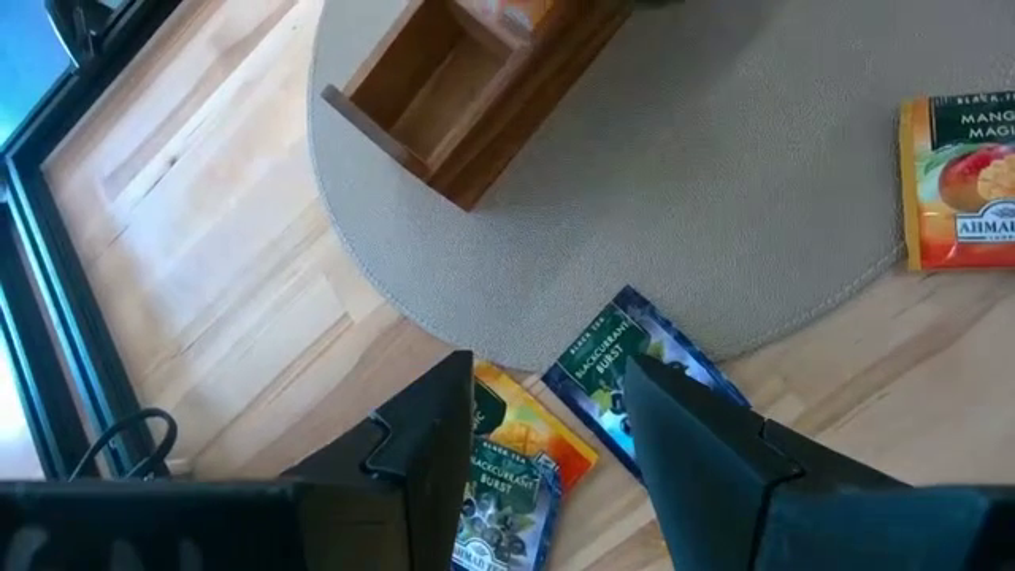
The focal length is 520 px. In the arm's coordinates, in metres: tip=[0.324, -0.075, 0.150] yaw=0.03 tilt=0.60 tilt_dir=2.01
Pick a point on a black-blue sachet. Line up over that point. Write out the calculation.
Black-blue sachet: at (606, 357)
Going straight down, the gripper lands at: (615, 386)
Offset right in the picture ≈ -0.004 m
Offset up in the picture ≈ 0.013 m
Picture right, in the arm's axes = (cos(yaw), sin(yaw)) = (cos(0.03), sin(0.03)) = (1.000, 0.030)
Picture up, in the arm's axes = (-sin(yaw), cos(yaw)) = (-0.030, 1.000)
Move = offset right × picture right + offset up × picture up = -0.004 × (1.000, 0.030) + 0.013 × (-0.030, 1.000) = (-0.004, 0.013) m
New position = tip + move = (0.324, -0.075) + (-0.004, 0.013) = (0.320, -0.062) m
Distance to move = √((-0.004)² + 0.013²) = 0.014 m
Lined up to begin with (within 0.02 m)? 0.014 < 0.02, so yes
